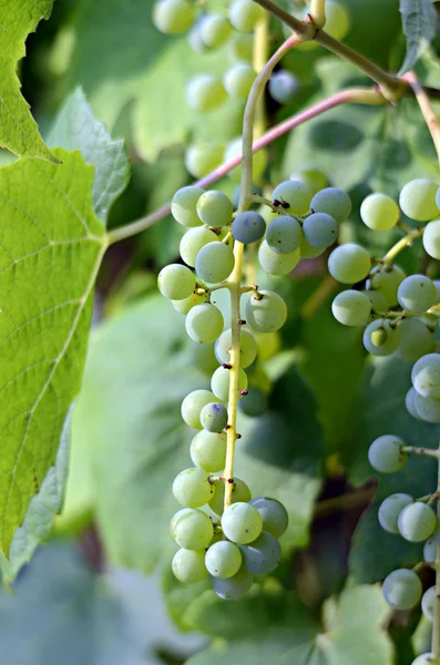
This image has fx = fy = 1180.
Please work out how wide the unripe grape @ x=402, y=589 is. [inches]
0.4 inches
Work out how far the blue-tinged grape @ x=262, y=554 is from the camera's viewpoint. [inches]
12.1 inches
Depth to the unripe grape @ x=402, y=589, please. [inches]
12.8 inches
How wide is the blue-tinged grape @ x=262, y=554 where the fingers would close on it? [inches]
0.4 inches
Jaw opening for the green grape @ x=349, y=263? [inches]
0.4 inches
